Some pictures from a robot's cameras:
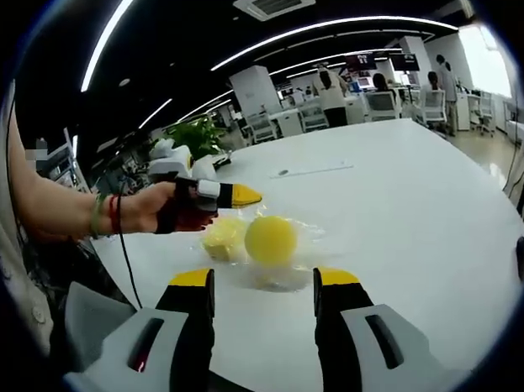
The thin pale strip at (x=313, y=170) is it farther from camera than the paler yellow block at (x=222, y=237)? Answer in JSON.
{"result": true}
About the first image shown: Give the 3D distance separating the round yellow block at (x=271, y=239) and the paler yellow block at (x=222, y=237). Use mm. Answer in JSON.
{"result_mm": 135}
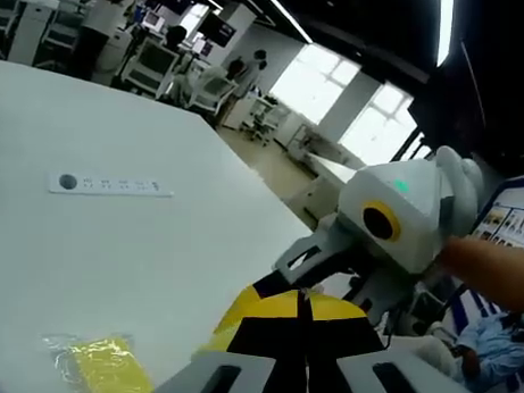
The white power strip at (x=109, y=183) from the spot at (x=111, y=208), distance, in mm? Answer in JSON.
{"result_mm": 72}
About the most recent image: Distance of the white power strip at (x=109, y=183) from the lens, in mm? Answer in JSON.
{"result_mm": 429}
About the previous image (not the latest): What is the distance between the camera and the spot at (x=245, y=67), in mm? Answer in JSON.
{"result_mm": 4727}
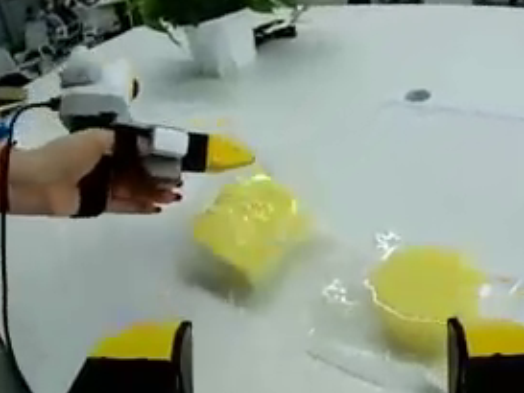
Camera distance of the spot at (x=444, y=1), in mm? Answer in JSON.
{"result_mm": 2661}
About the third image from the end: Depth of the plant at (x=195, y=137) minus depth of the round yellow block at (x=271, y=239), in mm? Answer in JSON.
{"result_mm": 505}
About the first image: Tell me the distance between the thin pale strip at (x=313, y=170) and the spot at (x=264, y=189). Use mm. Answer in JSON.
{"result_mm": 173}
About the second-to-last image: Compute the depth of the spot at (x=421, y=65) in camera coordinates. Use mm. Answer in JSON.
{"result_mm": 2960}
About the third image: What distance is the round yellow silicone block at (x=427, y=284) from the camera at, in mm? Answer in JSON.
{"result_mm": 258}
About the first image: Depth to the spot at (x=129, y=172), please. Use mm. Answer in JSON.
{"result_mm": 4801}
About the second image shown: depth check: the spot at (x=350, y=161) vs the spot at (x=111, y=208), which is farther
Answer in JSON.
{"result": "spot at (x=350, y=161)"}
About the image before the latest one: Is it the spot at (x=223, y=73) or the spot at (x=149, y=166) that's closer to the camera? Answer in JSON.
{"result": "spot at (x=149, y=166)"}
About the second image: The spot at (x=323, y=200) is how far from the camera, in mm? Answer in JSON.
{"result_mm": 3091}
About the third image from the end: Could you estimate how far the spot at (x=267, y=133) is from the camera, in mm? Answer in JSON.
{"result_mm": 3352}
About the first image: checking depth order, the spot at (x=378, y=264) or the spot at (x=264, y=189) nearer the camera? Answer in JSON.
{"result": "spot at (x=378, y=264)"}
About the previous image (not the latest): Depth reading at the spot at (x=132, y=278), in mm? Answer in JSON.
{"result_mm": 311}
